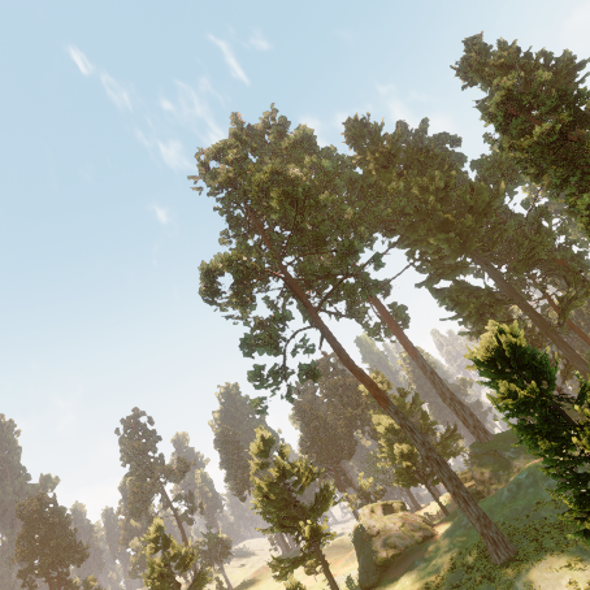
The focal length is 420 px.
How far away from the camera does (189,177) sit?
163 feet

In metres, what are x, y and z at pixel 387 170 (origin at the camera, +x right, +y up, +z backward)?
(12.53, 17.29, -59.72)

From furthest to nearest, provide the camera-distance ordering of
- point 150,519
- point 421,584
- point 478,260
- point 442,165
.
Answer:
point 150,519
point 442,165
point 478,260
point 421,584

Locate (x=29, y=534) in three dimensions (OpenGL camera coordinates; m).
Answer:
(-42.03, -37.67, -60.94)

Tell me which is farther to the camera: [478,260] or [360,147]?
[360,147]

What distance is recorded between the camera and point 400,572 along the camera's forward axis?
35814 millimetres

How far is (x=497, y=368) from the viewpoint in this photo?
1303 cm

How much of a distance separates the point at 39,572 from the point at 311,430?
46364 mm

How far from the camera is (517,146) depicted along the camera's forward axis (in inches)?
1129

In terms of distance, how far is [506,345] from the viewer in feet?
41.6

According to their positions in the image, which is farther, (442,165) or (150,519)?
(150,519)

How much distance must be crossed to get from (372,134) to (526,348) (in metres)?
55.5

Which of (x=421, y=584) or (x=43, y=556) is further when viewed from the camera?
(x=43, y=556)

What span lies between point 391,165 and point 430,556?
46.1 metres

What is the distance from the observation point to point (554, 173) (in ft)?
83.7

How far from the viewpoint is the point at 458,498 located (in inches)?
1194

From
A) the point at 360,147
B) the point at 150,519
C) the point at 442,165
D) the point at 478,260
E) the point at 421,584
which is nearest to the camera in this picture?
the point at 421,584

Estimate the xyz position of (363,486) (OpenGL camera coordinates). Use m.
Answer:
(9.73, -28.23, -61.80)

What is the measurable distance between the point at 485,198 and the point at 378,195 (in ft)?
40.7

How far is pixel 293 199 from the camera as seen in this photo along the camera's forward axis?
4081cm

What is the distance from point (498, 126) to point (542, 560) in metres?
27.6

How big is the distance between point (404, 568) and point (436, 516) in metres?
19.9

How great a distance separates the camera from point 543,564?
86.6ft
